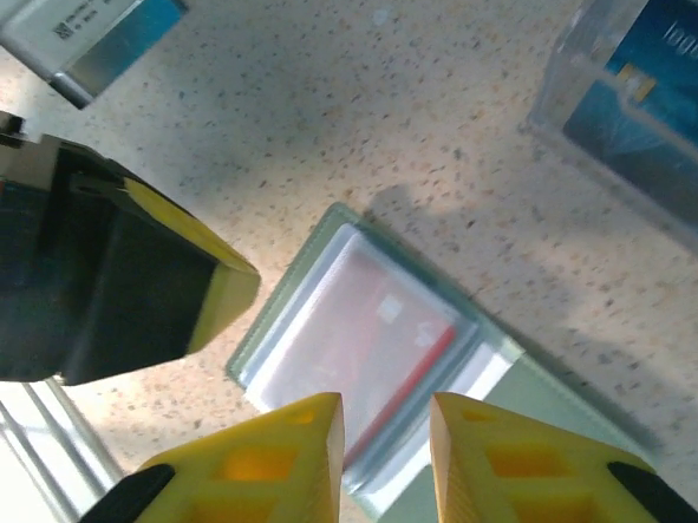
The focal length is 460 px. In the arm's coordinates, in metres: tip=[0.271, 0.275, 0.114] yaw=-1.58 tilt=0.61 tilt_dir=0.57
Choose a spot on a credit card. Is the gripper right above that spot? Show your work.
Credit card: pixel (390, 328)
Going straight down, the gripper lands at: (470, 340)
Gap right in the image ≈ -0.033 m
Gap up in the image ≈ 0.004 m
Image right, in the arm's axes = (cos(yaw), sin(yaw)) = (cos(-1.58), sin(-1.58)) = (-0.009, -1.000)
Image up, in the arm's axes = (-sin(yaw), cos(yaw)) = (1.000, -0.009)
Move = gap right × image right + gap up × image up = -0.033 × (-0.009, -1.000) + 0.004 × (1.000, -0.009) = (0.004, 0.033) m
Goal = tip + move = (0.271, 0.275) + (0.004, 0.033) = (0.275, 0.308) m
Length of the move = √(0.004² + 0.033²) = 0.033 m
Lined up (within 0.02 m)? 0.033 ≥ 0.02, so no
